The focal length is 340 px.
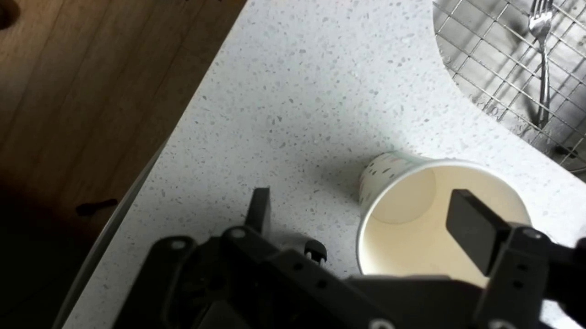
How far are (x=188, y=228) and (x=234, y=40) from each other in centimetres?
16.5

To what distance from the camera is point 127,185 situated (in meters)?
1.323

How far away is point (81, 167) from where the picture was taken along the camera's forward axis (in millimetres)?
1305

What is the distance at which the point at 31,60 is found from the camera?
3.977 ft

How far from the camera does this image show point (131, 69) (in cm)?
120.8

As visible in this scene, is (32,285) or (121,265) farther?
(32,285)

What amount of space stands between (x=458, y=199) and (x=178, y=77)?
1.218 meters

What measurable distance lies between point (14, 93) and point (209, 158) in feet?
4.545

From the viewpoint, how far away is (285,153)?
10.94 inches

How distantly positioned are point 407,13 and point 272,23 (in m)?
0.101

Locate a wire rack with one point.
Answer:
[494,68]

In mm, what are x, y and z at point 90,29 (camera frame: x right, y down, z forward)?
(-718, -481, 1177)

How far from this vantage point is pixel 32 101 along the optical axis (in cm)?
124.7

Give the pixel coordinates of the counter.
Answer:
(311,91)

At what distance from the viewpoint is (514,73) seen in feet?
1.532

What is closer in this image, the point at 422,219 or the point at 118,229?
the point at 422,219

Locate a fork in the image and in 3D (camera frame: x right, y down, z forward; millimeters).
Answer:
(544, 82), at (338, -113, 457)

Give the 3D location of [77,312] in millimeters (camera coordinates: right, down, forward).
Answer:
(-212, 143, 325)

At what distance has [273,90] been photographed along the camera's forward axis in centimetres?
26.8

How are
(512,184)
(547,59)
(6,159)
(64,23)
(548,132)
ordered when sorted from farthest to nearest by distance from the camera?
(6,159), (64,23), (548,132), (547,59), (512,184)
